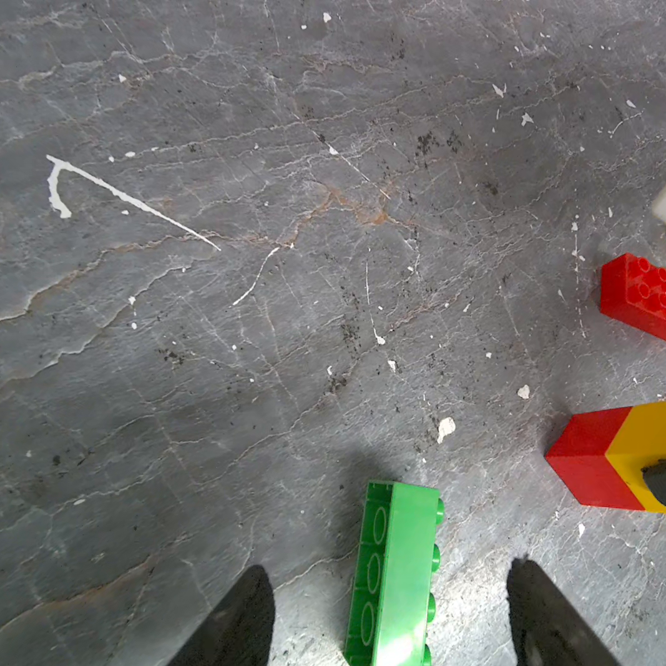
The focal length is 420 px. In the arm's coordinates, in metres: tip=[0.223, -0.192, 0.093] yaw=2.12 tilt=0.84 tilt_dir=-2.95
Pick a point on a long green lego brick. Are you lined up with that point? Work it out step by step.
Long green lego brick: at (387, 653)
Where the gripper would land if lowered straight down: (319, 553)
Gap right in the image ≈ 0.018 m
Gap up in the image ≈ -0.026 m
Image right, in the arm's axes = (cos(yaw), sin(yaw)) = (cos(2.12), sin(2.12)) = (-0.522, 0.853)
Image up, in the arm's axes = (-sin(yaw), cos(yaw)) = (-0.853, -0.522)
Move = gap right × image right + gap up × image up = 0.018 × (-0.522, 0.853) + (-0.026) × (-0.853, -0.522) = (0.013, 0.029) m
New position = tip + move = (0.223, -0.192) + (0.013, 0.029) = (0.236, -0.163) m
Length of the move = √(0.013² + 0.029²) = 0.032 m
Lined up (within 0.02 m)? 0.032 ≥ 0.02, so no
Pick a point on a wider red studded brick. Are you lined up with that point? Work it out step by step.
Wider red studded brick: at (650, 298)
Where the gripper would land if lowered straight down: (319, 553)
Gap right in the image ≈ 0.186 m
Gap up in the image ≈ 0.126 m
Image right, in the arm's axes = (cos(yaw), sin(yaw)) = (cos(2.12), sin(2.12)) = (-0.522, 0.853)
Image up, in the arm's axes = (-sin(yaw), cos(yaw)) = (-0.853, -0.522)
Move = gap right × image right + gap up × image up = 0.186 × (-0.522, 0.853) + 0.126 × (-0.853, -0.522) = (-0.205, 0.093) m
New position = tip + move = (0.223, -0.192) + (-0.205, 0.093) = (0.018, -0.099) m
Length of the move = √((-0.205)² + 0.093²) = 0.225 m
Lined up (within 0.02 m)? 0.225 ≥ 0.02, so no
